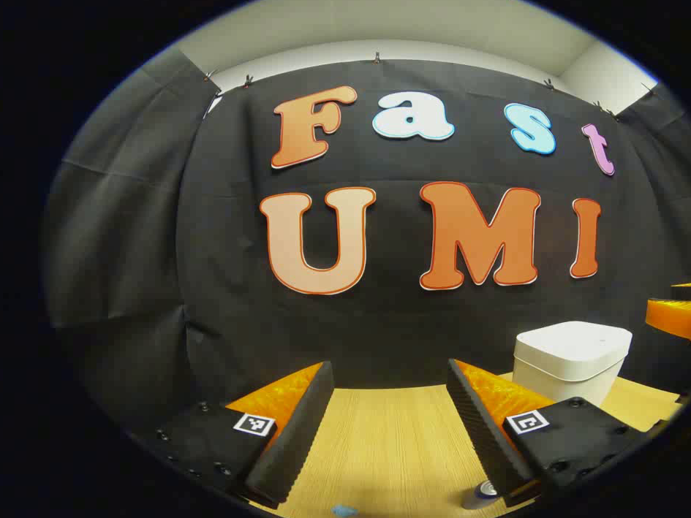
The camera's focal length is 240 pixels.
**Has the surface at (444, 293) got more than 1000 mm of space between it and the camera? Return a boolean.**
False

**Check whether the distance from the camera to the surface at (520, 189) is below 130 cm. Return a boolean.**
True

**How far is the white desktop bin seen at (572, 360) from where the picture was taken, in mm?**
The depth is 187 mm.

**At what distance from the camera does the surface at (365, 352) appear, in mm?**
That's 666 mm.

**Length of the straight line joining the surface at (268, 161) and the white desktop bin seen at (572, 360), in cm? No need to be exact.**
Roughly 96 cm in a straight line.

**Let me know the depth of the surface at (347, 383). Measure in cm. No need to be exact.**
About 67 cm.

